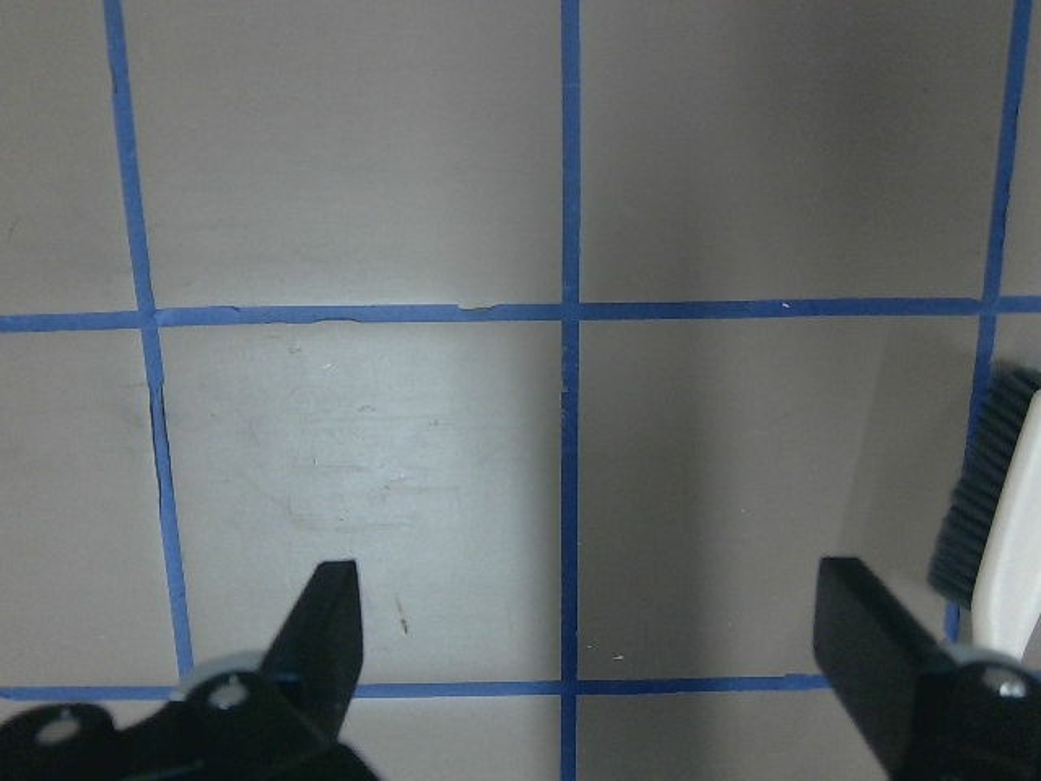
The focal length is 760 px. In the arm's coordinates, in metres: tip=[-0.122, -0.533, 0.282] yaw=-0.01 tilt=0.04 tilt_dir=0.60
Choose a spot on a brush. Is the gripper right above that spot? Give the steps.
Brush: at (984, 568)
Going straight down, the gripper lands at: (550, 364)
Error right in the image: about 0.237 m
Error up in the image: about -0.112 m
Image right, in the arm's axes = (cos(yaw), sin(yaw)) = (cos(-0.01), sin(-0.01)) = (1.000, -0.010)
Image up, in the arm's axes = (-sin(yaw), cos(yaw)) = (0.010, 1.000)
Move = error right * image right + error up * image up = 0.237 * (1.000, -0.010) + (-0.112) * (0.010, 1.000) = (0.236, -0.114) m
Goal = tip + move = (-0.122, -0.533) + (0.236, -0.114) = (0.114, -0.647) m
Length of the move = sqrt(0.236^2 + (-0.114)^2) = 0.262 m
Lined up (within 0.02 m)? 0.262 >= 0.02, so no
